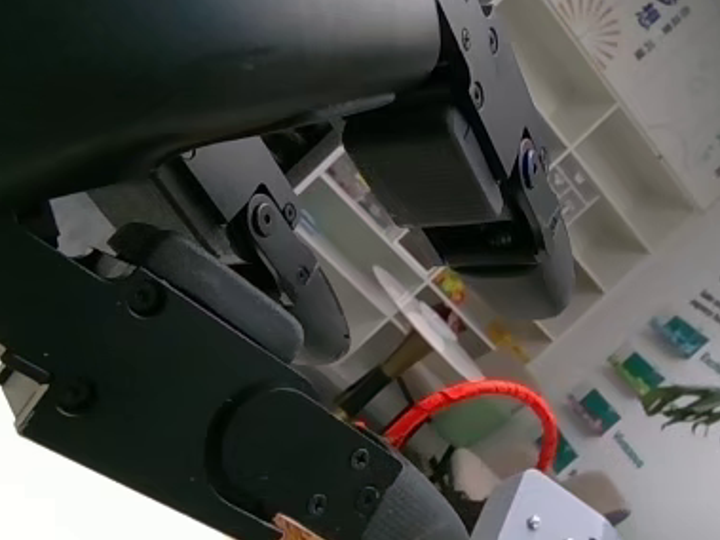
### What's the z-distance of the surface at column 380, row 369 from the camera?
roughly 3.21 metres

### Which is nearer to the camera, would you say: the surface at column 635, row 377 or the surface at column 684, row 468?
the surface at column 684, row 468

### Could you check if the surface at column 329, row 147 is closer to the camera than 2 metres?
no

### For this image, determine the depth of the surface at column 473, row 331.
roughly 4.09 metres

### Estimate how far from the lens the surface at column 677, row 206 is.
roughly 4.01 metres

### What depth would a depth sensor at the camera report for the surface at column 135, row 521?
roughly 0.48 metres

